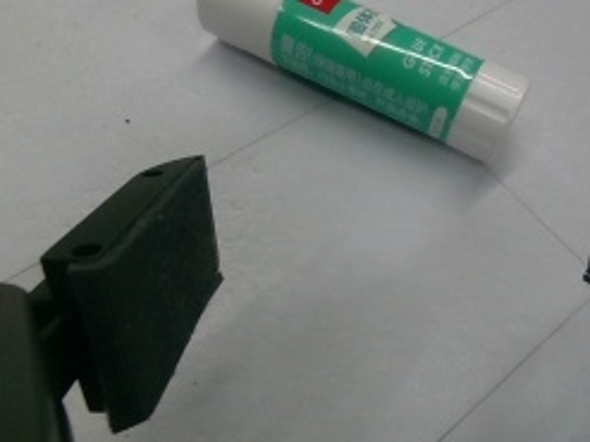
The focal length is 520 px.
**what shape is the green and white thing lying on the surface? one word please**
cylinder

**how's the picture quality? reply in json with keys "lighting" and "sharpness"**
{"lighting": "dim", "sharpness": "a bit soft and grainy"}

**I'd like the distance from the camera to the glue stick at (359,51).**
14 centimeters

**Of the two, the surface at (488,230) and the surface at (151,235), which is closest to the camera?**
the surface at (151,235)

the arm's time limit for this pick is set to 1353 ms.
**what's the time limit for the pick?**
1353 ms

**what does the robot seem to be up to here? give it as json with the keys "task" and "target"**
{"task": "reaching toward an object, maybe to pick it up", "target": "glue stick"}

